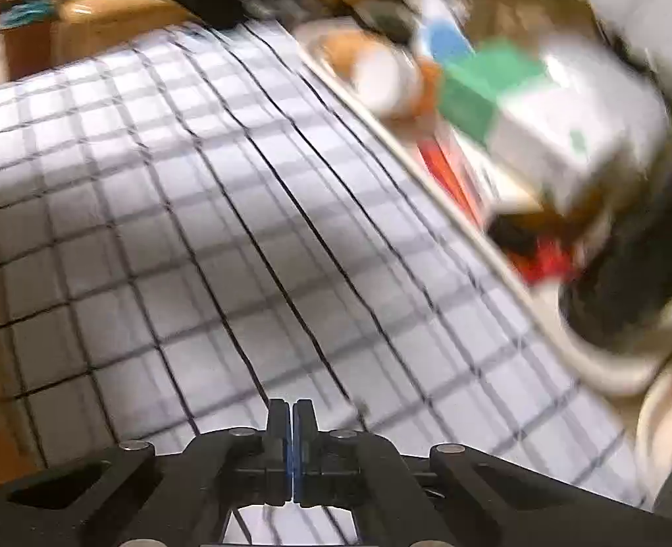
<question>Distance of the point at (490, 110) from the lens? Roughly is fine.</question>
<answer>32 cm.</answer>
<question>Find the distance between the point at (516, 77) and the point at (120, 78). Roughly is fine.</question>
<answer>~33 cm</answer>
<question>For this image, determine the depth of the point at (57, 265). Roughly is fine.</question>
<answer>Depth: 27 cm.</answer>
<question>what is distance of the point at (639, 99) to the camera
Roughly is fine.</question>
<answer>Looks like 37 cm.</answer>
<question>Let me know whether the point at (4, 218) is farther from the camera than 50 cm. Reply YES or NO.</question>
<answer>NO.</answer>
